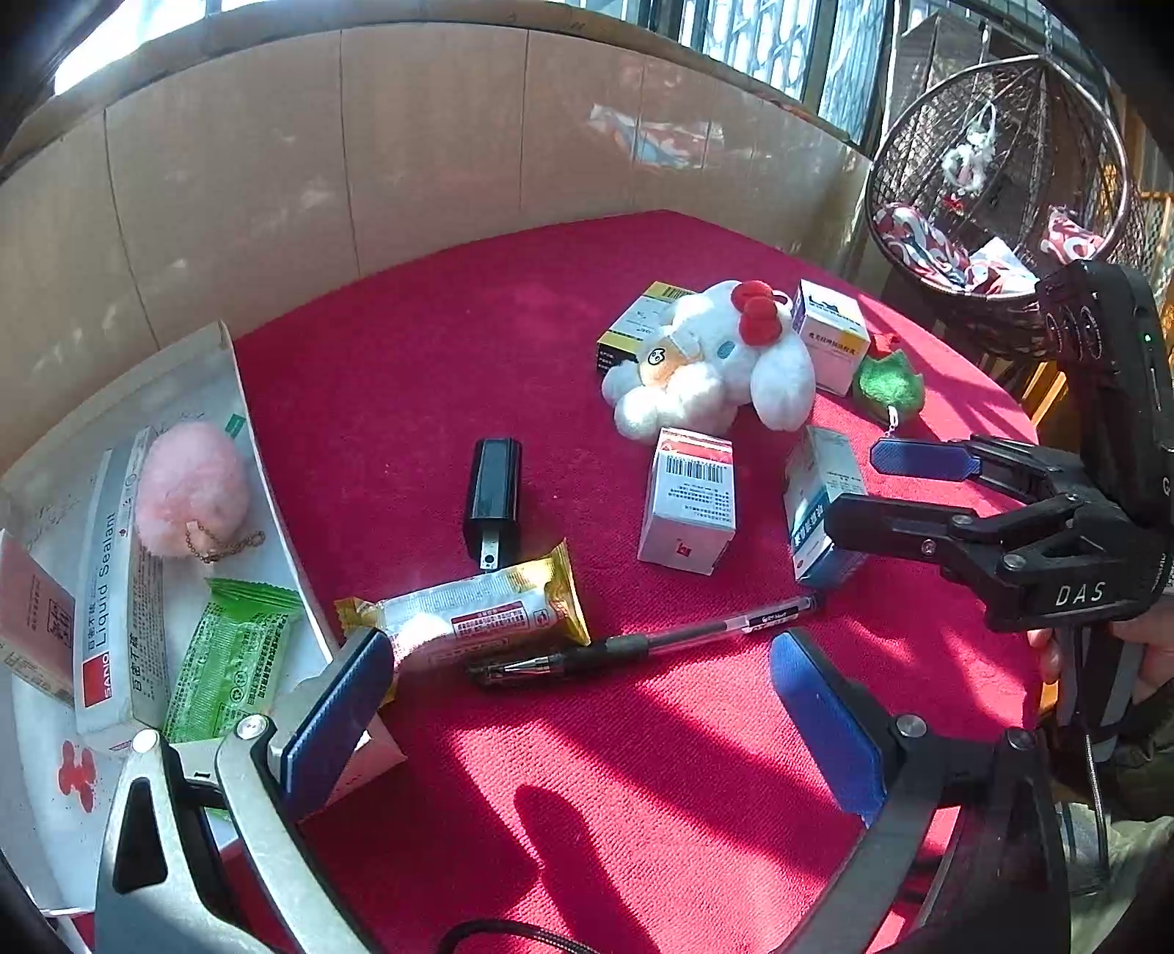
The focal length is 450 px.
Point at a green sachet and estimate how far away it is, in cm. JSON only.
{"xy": [230, 671], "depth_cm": 11.8}
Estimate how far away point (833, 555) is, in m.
0.16
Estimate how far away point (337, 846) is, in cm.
9.9
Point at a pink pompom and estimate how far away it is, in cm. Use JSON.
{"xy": [193, 472], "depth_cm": 13.8}
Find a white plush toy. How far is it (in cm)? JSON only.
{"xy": [727, 349], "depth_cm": 18.1}
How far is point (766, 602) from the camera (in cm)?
17.4
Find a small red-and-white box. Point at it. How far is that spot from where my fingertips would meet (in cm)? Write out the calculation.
Where the fingertips would meet: pixel (579, 615), depth ~ 13.1 cm
Small red-and-white box: pixel (690, 525), depth ~ 16.0 cm
Ahead = object depth - fingertip depth = 16.0 - 13.1 = 2.9 cm
Right of the fingertips ~ 4.0 cm
Down from the fingertips ~ -2.5 cm
Distance = sqrt(ahead**2 + right**2 + down**2) = sqrt(2.9**2 + 4.0**2 + (-2.5)**2) = 5.5 cm
